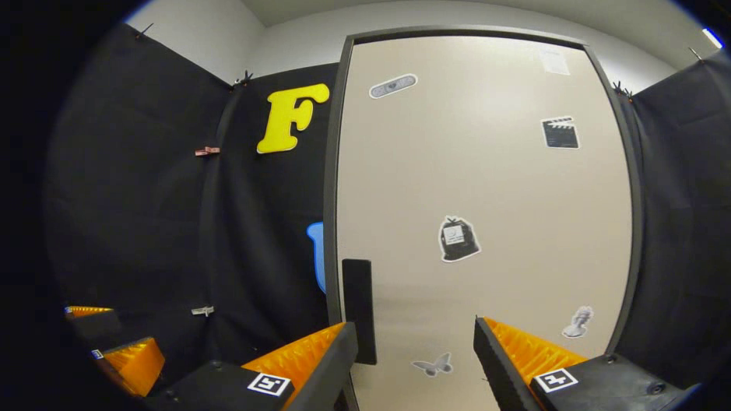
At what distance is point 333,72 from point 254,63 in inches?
19.67

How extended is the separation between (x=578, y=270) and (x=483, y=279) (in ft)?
0.324

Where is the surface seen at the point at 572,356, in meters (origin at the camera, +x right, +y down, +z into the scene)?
(0.084, 0.075, 0.060)

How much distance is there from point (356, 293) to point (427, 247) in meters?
0.089

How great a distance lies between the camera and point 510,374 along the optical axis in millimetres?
64

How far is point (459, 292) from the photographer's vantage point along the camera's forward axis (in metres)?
0.204

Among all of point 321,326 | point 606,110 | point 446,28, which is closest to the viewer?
point 606,110

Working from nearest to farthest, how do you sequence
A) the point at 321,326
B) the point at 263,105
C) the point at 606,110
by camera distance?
the point at 606,110 < the point at 321,326 < the point at 263,105

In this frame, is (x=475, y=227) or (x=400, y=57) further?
(x=400, y=57)

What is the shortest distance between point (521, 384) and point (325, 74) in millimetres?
1018

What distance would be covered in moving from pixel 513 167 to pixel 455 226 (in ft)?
0.271

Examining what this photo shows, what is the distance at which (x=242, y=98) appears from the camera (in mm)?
887

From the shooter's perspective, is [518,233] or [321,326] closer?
[518,233]

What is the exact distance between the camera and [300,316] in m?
0.739

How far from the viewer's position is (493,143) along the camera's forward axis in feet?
0.667

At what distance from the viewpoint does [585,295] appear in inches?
6.22

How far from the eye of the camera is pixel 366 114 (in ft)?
0.818

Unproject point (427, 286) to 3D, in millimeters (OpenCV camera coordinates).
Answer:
(55, 86, 214)

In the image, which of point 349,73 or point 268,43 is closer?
point 349,73

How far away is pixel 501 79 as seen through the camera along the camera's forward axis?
0.204 m

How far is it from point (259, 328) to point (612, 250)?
3.196ft

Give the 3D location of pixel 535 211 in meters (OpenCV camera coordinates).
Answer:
(0.151, 0.005, 0.185)

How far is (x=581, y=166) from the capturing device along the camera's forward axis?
0.170 metres
